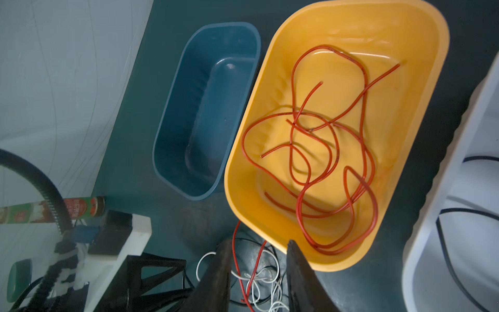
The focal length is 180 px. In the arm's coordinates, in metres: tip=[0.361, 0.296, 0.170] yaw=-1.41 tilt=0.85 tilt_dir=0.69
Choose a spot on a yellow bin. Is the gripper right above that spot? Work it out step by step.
Yellow bin: at (421, 113)
Where the gripper would land: (314, 219)
Offset right in the picture ~ 0.101 m
Offset up in the picture ~ 0.084 m
Picture right, in the arm's axes = (cos(yaw), sin(yaw)) = (cos(-1.41), sin(-1.41)) = (0.160, -0.987)
Picture up, in the arm's axes = (-sin(yaw), cos(yaw)) = (0.987, 0.160)
Move = offset right * picture right + offset up * picture up = 0.101 * (0.160, -0.987) + 0.084 * (0.987, 0.160) = (0.099, -0.086) m
Target = tip + move = (0.361, 0.296) + (0.099, -0.086) = (0.460, 0.210) m
Length of the move = sqrt(0.099**2 + (-0.086)**2) = 0.131 m
Lined up (within 0.02 m)? 0.131 >= 0.02, so no
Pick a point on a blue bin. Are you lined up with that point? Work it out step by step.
Blue bin: at (173, 129)
Where the gripper would land: (314, 219)
Offset right in the picture ~ -0.231 m
Offset up in the picture ~ 0.139 m
Picture right, in the arm's axes = (cos(yaw), sin(yaw)) = (cos(-1.41), sin(-1.41)) = (0.160, -0.987)
Picture up, in the arm's axes = (-sin(yaw), cos(yaw)) = (0.987, 0.160)
Move = offset right * picture right + offset up * picture up = -0.231 * (0.160, -0.987) + 0.139 * (0.987, 0.160) = (0.100, 0.250) m
Target = tip + move = (0.361, 0.296) + (0.100, 0.250) = (0.461, 0.546) m
Length of the move = sqrt(0.100**2 + 0.250**2) = 0.269 m
Lined up (within 0.02 m)? 0.269 >= 0.02, so no
